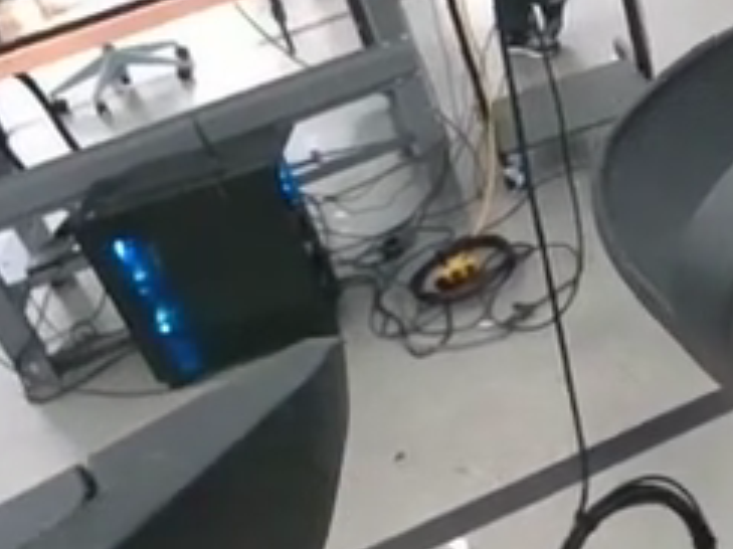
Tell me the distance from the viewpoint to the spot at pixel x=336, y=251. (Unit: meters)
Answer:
2.662 m
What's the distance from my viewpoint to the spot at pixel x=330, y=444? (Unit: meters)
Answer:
0.105 m
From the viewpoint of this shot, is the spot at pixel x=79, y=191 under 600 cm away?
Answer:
yep
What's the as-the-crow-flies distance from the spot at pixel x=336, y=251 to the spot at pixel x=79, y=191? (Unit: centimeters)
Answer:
63.0 cm
